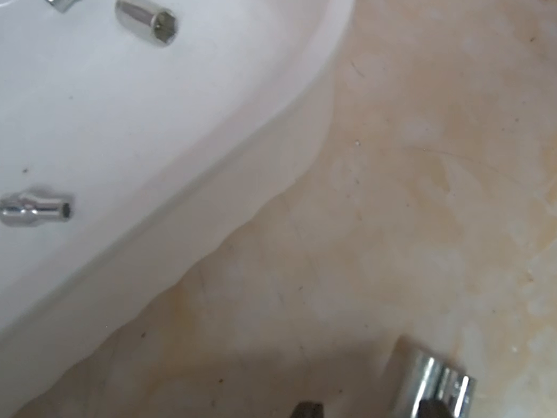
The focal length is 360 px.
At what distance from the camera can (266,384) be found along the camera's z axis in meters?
0.126

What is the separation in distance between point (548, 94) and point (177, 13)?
0.163 metres

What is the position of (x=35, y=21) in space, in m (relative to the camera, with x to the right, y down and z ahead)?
(-0.098, -0.074, 0.184)

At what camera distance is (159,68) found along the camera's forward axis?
167 millimetres

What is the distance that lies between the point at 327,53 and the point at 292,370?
95 millimetres

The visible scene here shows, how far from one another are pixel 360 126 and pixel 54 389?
0.453ft

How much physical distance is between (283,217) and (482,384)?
9.0 centimetres

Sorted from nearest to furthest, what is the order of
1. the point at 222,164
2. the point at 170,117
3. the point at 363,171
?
the point at 222,164
the point at 363,171
the point at 170,117

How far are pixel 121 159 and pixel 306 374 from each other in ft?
0.342

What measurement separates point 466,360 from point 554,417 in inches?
1.31

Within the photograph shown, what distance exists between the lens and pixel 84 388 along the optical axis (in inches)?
5.50

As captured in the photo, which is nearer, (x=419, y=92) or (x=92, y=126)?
(x=419, y=92)

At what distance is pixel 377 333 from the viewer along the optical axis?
0.398 ft

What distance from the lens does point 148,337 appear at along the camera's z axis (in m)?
0.140

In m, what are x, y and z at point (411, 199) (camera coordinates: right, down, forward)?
(0.052, -0.004, 0.132)

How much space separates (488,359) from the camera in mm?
110

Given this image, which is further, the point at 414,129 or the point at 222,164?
the point at 414,129

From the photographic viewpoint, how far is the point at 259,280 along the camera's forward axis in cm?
13.6

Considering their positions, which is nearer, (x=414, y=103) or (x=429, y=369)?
(x=429, y=369)

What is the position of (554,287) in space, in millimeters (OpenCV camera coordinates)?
(100, 27, 111)

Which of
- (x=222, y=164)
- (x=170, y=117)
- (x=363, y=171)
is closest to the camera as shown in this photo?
(x=222, y=164)

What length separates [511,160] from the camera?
0.415ft

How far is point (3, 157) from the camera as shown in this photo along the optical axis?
0.554 feet
